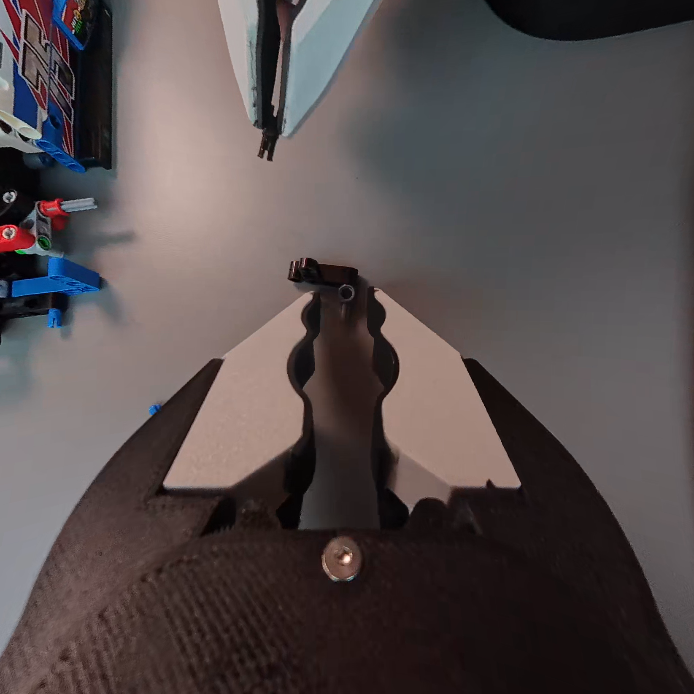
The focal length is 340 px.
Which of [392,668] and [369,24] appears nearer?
[392,668]

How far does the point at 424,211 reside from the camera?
158 millimetres

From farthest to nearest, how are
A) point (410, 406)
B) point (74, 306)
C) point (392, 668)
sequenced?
1. point (74, 306)
2. point (410, 406)
3. point (392, 668)

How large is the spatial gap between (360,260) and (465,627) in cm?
13.5

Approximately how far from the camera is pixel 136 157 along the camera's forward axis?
166 millimetres

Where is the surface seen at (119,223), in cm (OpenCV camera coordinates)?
(-11.3, -6.2, 16.3)

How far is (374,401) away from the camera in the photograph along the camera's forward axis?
5.90 inches

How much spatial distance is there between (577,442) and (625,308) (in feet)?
0.205

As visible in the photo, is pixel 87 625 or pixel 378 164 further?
pixel 378 164

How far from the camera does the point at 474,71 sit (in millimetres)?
164

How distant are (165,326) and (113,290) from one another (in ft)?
0.105

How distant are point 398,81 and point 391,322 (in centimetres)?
14.0

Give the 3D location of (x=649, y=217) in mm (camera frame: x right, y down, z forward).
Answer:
(138, -60, 153)

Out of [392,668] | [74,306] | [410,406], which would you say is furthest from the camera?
[74,306]

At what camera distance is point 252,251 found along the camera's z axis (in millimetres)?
159

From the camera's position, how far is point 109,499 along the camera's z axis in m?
0.063

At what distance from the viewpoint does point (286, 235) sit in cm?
15.9

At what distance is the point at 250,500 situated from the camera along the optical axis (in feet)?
0.215

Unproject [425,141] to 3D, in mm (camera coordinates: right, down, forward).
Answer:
(38, -102, 161)

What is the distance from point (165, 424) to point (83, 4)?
0.227 meters

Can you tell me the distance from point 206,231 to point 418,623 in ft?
0.546

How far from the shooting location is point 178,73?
0.170 metres

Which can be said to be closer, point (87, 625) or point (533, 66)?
point (87, 625)
